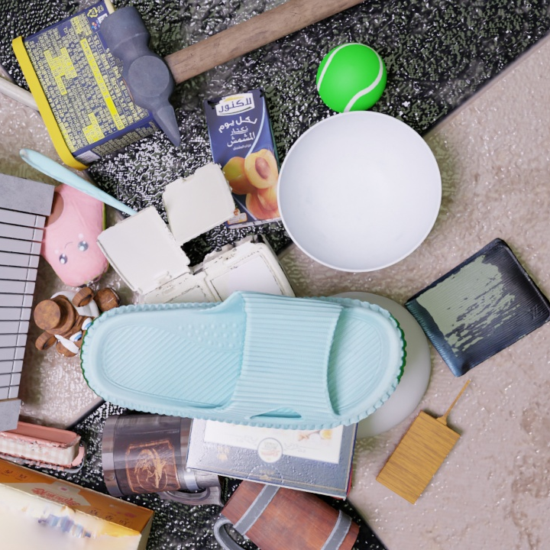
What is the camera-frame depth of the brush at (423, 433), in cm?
68.3
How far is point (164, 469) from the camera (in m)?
0.66
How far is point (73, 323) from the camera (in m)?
0.66
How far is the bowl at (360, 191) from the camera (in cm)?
66.2
